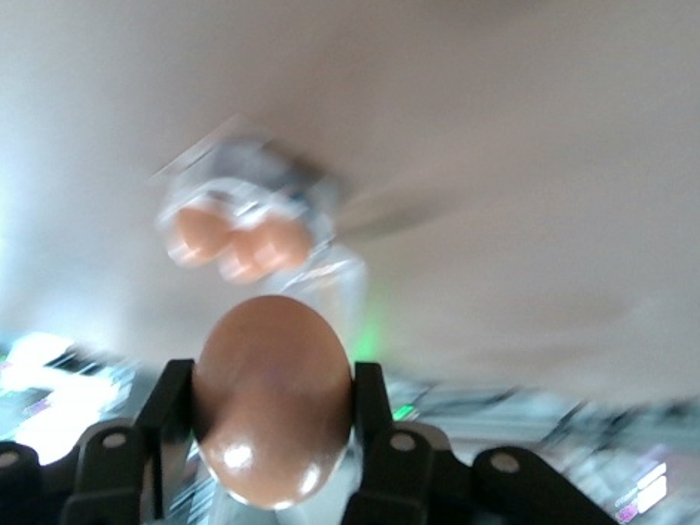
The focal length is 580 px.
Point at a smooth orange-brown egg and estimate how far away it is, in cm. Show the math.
Pixel: (272, 382)
Edges: (271, 296), (271, 507)
Size in pixels = 507 − 296 = 211 px
Physical size ≈ 5.1 cm
Distance = focal length × physical size / size in pixels = 580 × 5.1 / 211 = 14.0 cm
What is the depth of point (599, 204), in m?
0.365
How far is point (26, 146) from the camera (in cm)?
43.7
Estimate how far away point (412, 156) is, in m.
0.354
